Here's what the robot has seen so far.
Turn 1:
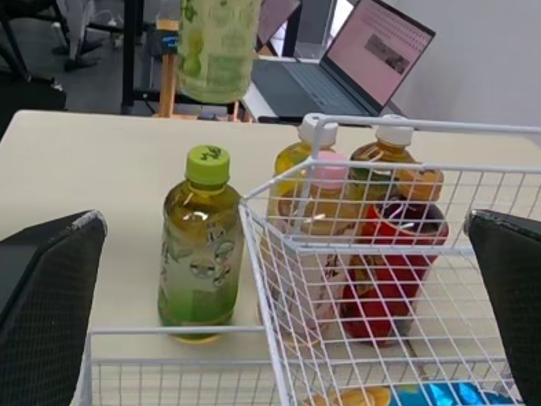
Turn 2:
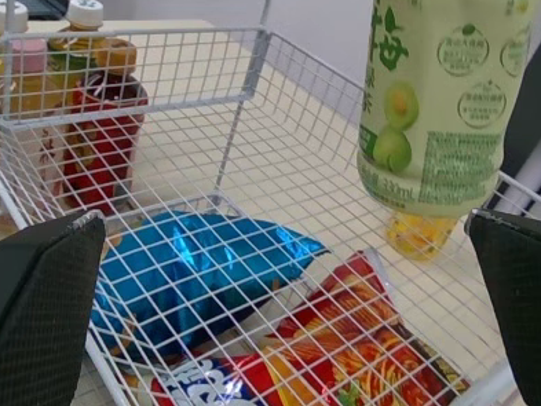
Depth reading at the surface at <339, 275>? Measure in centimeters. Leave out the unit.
34.9

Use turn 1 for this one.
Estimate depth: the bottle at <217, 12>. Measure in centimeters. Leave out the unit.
36.8

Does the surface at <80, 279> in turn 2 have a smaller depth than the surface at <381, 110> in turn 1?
yes

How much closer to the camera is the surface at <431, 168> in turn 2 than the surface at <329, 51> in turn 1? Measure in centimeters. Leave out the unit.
110.7

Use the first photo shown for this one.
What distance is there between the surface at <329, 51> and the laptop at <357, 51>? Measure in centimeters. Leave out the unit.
9.8

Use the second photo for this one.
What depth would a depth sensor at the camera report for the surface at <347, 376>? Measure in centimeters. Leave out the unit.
28.4

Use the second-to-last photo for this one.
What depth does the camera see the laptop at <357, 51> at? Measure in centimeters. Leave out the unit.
123.7

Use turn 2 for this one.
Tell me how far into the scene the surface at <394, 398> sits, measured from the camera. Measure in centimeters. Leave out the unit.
28.0

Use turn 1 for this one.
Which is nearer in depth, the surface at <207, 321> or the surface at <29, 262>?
surface at <29, 262>

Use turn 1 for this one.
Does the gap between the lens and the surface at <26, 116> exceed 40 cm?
yes

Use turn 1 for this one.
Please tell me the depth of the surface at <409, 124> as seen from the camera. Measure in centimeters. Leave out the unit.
26.5

